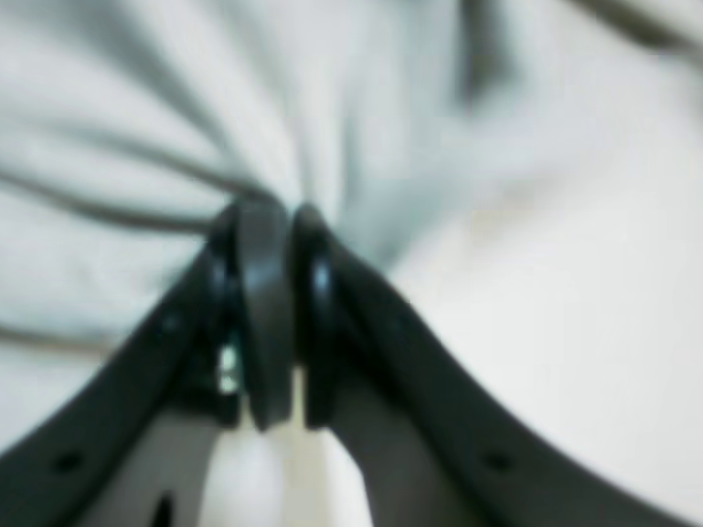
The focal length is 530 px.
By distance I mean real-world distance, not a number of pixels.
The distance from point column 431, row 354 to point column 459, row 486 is 2.5 centimetres.
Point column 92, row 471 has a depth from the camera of 5.2 centimetres.
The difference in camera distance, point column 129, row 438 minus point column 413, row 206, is -7.0 centimetres.
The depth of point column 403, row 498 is 7.0 centimetres.
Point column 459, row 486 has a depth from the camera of 5.6 centimetres.
